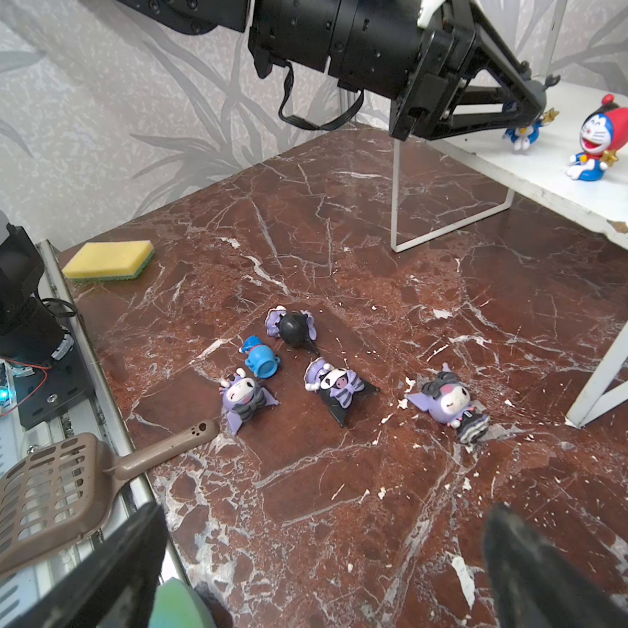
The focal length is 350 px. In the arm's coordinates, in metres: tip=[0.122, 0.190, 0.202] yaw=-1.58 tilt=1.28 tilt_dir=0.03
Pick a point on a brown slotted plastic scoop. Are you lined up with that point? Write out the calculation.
Brown slotted plastic scoop: at (47, 500)
Going straight down, the gripper lands: below the image
Gap right in the image: about -0.245 m
Gap up in the image: about 0.081 m
Image right, in the arm's axes = (cos(yaw), sin(yaw)) = (cos(-1.58), sin(-1.58)) = (-0.009, -1.000)
Image up, in the arm's axes = (-sin(yaw), cos(yaw)) = (1.000, -0.009)
Move = gap right * image right + gap up * image up = -0.245 * (-0.009, -1.000) + 0.081 * (1.000, -0.009) = (0.083, 0.244) m
Goal = tip + move = (0.122, 0.190) + (0.083, 0.244) = (0.205, 0.434) m
Distance to move = sqrt(0.083^2 + 0.244^2) = 0.258 m
Lined up (within 0.02 m)? 0.258 >= 0.02, so no
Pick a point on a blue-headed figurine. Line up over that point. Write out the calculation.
Blue-headed figurine: at (262, 361)
Going straight down, the gripper lands: below the image
Gap right in the image: about -0.079 m
Gap up in the image: about 0.200 m
Image right, in the arm's axes = (cos(yaw), sin(yaw)) = (cos(-1.58), sin(-1.58)) = (-0.009, -1.000)
Image up, in the arm's axes = (-sin(yaw), cos(yaw)) = (1.000, -0.009)
Move = gap right * image right + gap up * image up = -0.079 * (-0.009, -1.000) + 0.200 * (1.000, -0.009) = (0.201, 0.077) m
Goal = tip + move = (0.122, 0.190) + (0.201, 0.077) = (0.323, 0.267) m
Distance to move = sqrt(0.201^2 + 0.077^2) = 0.215 m
Lined up already (within 0.02 m)? 0.215 >= 0.02, so no
